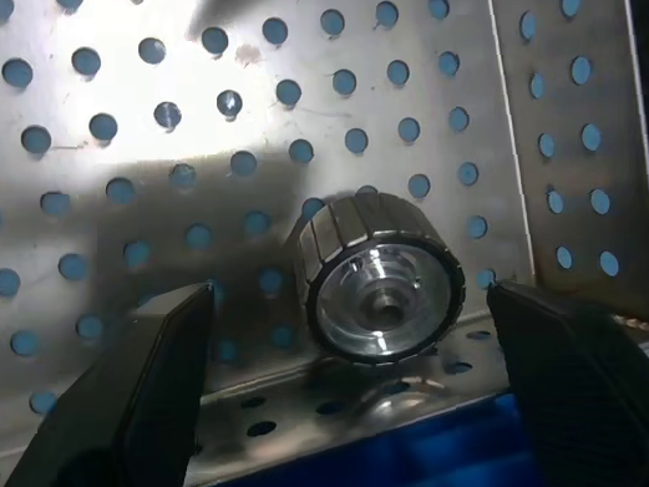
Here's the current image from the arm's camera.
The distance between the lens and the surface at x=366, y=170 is 143 millimetres.
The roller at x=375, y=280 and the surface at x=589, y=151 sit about 73 millimetres from each other.
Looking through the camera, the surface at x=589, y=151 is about 137 millimetres away.
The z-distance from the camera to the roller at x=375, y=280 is 117 millimetres.
